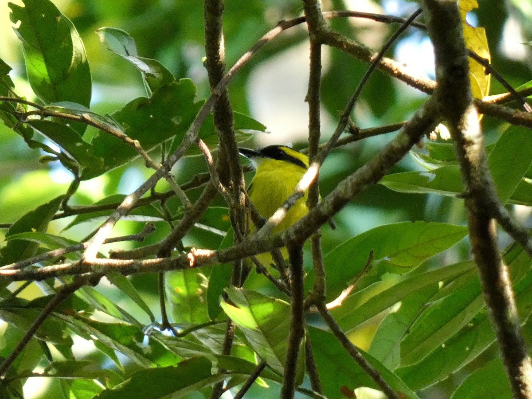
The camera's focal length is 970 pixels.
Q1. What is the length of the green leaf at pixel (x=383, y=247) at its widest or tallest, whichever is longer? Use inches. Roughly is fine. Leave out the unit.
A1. 4

